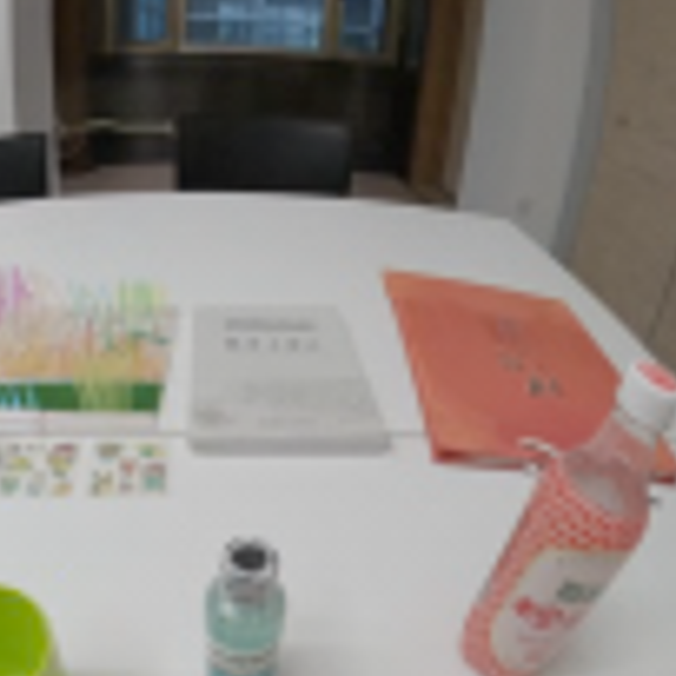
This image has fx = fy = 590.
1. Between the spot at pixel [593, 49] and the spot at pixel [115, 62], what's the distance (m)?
3.57
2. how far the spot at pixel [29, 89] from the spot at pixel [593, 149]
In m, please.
2.67
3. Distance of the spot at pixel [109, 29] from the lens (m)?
3.96
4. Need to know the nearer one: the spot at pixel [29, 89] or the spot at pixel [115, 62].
spot at pixel [29, 89]
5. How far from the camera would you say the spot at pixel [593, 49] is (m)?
2.24
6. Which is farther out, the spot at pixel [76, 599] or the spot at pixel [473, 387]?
spot at pixel [473, 387]
